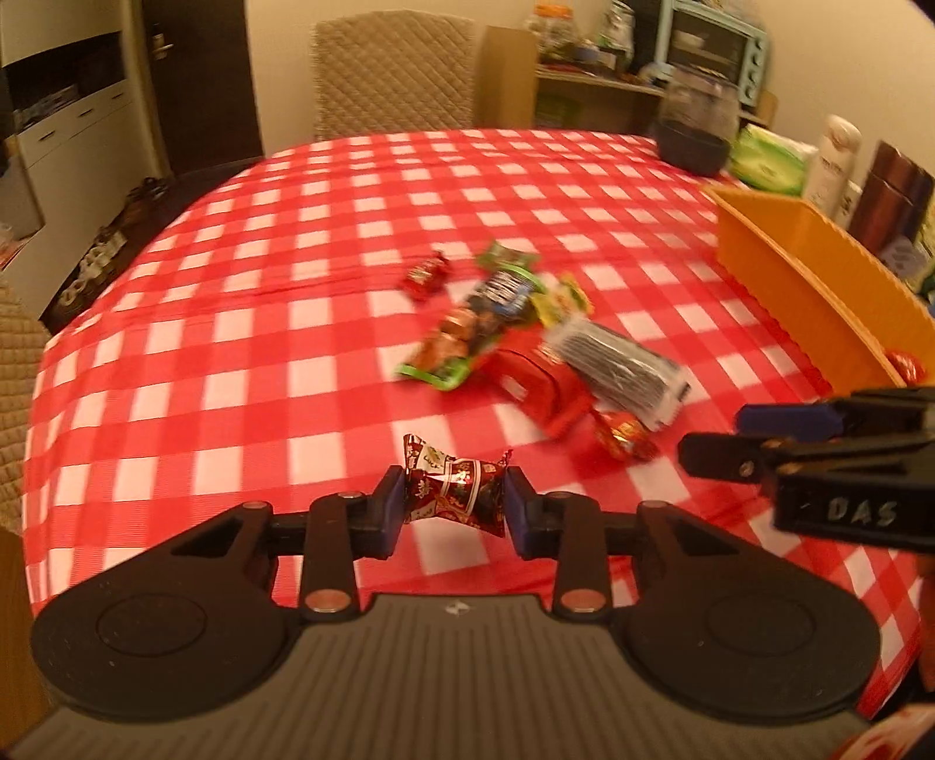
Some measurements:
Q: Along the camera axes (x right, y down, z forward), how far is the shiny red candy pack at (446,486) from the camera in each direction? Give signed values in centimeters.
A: [-0.3, 3.9, 14.2]
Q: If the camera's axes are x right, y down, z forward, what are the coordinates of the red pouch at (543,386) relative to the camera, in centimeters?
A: [4.5, 0.9, 21.6]
